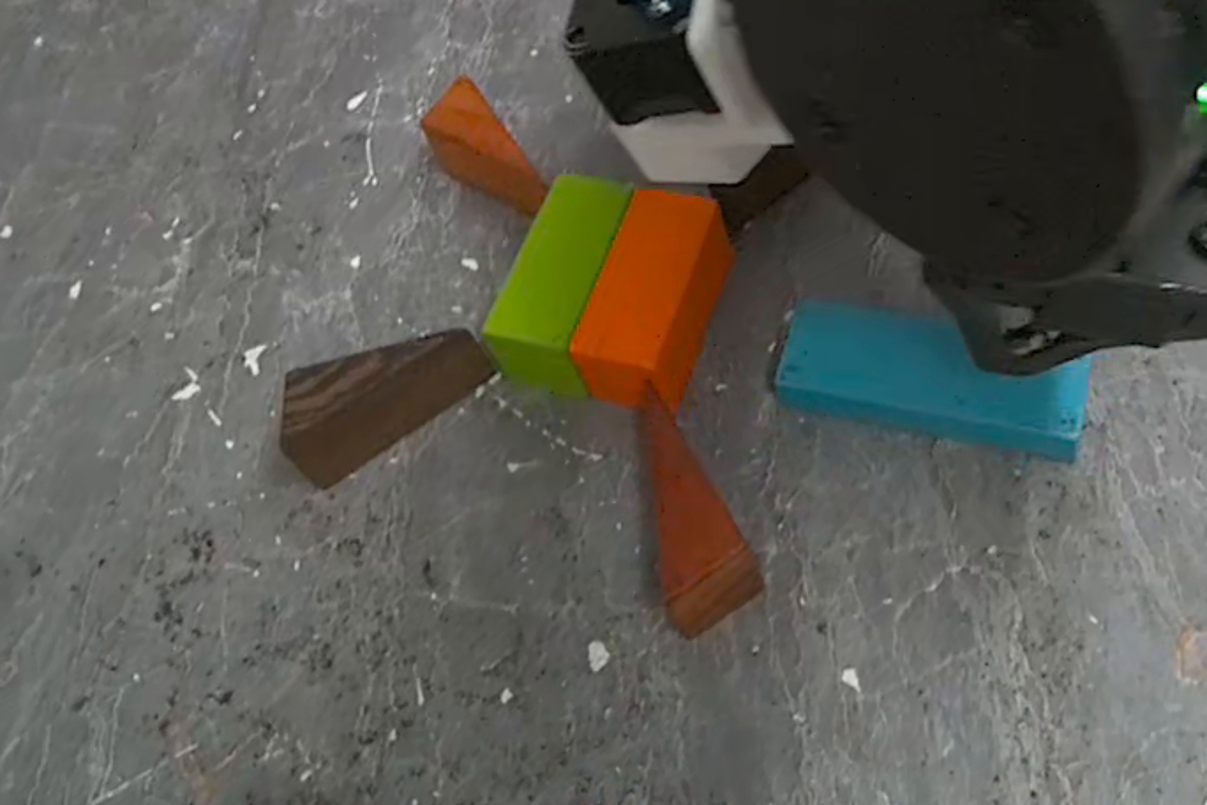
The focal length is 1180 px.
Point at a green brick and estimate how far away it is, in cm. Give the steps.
Pixel: (579, 219)
Endpoints: (530, 383), (575, 176)
Size in pixels = √((575 − 530)² + (383 − 176)²) = 212 px
Real size ≈ 6.5 cm
Depth = focal length × real size ÷ size in pixels = 1180 × 6.5 ÷ 212 = 36.2 cm
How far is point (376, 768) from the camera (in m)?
0.326
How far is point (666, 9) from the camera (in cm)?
24.1
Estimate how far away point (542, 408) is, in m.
0.381
